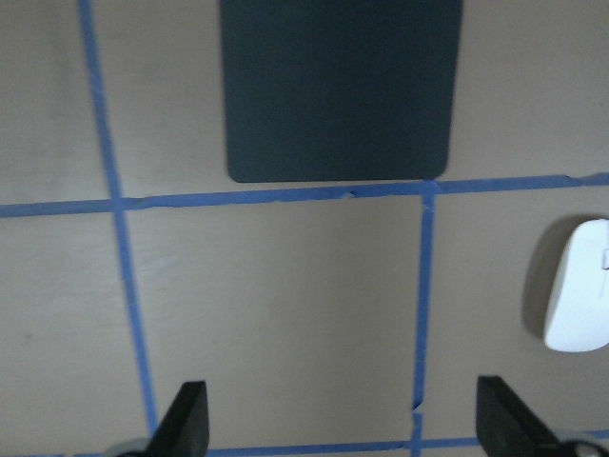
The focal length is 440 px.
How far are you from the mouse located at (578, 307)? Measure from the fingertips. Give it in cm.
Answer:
Measured at the fingertips, my distance to the mouse located at (578, 307) is 28.2 cm.
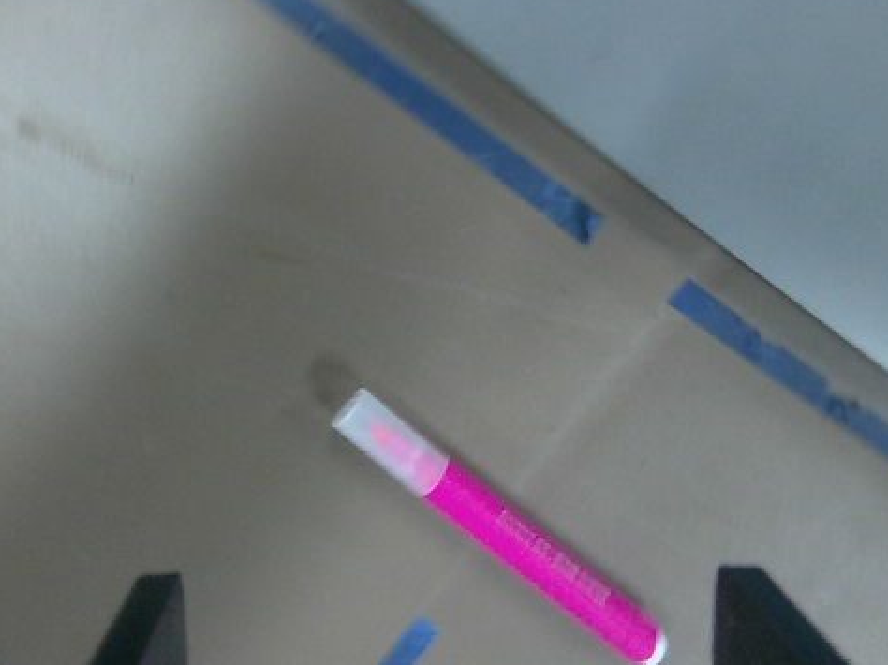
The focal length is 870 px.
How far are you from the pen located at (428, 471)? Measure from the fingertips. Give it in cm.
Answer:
Measured at the fingertips, my distance to the pen located at (428, 471) is 10.7 cm.
